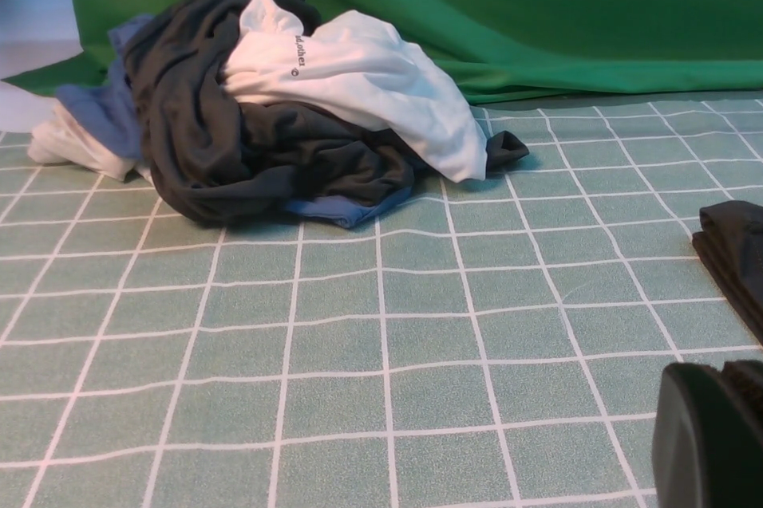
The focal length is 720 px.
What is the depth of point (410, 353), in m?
0.351
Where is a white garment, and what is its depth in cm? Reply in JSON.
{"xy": [348, 69], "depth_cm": 44.4}
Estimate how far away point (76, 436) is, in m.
0.307
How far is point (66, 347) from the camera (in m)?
0.353
